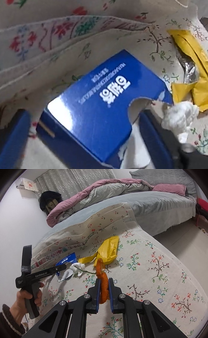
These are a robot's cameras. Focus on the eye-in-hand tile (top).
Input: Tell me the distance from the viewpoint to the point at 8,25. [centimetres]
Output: It's 7.3 centimetres away.
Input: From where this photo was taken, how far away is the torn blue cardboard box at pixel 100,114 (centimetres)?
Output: 11.1 centimetres or so.
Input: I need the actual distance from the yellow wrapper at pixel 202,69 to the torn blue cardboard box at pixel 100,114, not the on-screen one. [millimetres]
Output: 153 millimetres
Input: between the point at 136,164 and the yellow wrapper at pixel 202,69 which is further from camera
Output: Probably the yellow wrapper at pixel 202,69.
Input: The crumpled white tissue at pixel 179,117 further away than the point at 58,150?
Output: Yep.
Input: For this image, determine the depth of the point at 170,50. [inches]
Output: Estimated at 8.6 inches.
